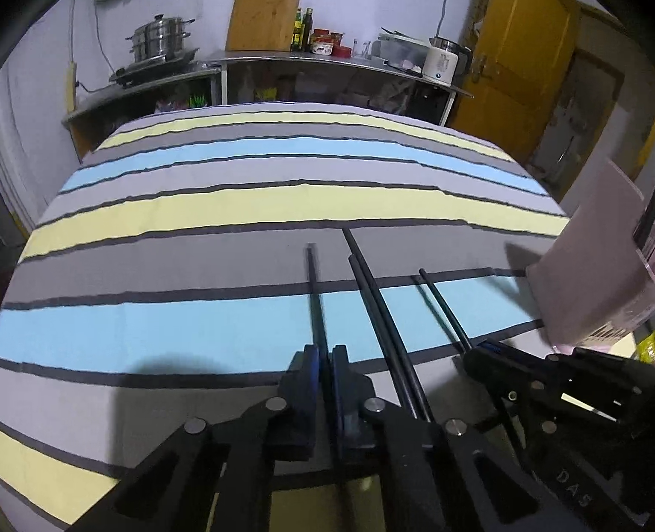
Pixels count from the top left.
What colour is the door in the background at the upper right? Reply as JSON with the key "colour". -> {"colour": "brown"}
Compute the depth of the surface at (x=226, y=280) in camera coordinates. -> Around 0.147 m.
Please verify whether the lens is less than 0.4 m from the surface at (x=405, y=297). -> Yes.
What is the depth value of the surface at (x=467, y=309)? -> Around 0.157 m.
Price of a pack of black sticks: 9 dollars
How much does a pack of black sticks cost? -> 9 dollars
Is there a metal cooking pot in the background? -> Yes, there is.
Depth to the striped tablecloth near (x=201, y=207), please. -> Around 0.183 m.
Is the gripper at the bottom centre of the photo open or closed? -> Closed
